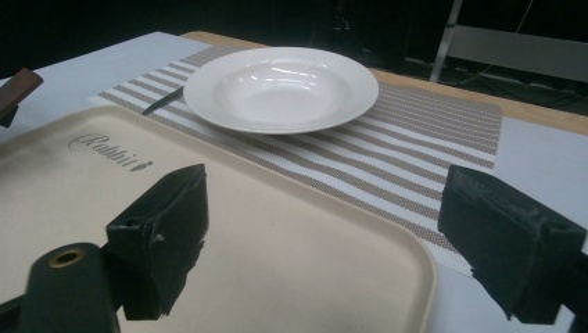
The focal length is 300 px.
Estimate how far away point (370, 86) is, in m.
0.329
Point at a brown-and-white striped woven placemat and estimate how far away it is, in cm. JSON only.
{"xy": [376, 161], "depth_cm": 28.3}
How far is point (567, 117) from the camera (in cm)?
38.5
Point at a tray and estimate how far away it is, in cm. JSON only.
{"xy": [309, 267], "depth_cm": 19.8}
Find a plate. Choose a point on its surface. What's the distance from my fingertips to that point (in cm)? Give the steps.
Where the fingertips would meet: pixel (317, 183), depth ≈ 11.2 cm
Plate: pixel (272, 90), depth ≈ 38.0 cm
Ahead = object depth − fingertip depth = 38.0 − 11.2 = 26.8 cm
Right of the fingertips ≈ -3.5 cm
Down from the fingertips ≈ -10.1 cm
Straight-line distance = √(ahead² + right² + down²) = √(26.8² + (-3.5)² + (-10.1)²) = 28.9 cm
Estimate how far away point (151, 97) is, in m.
0.382
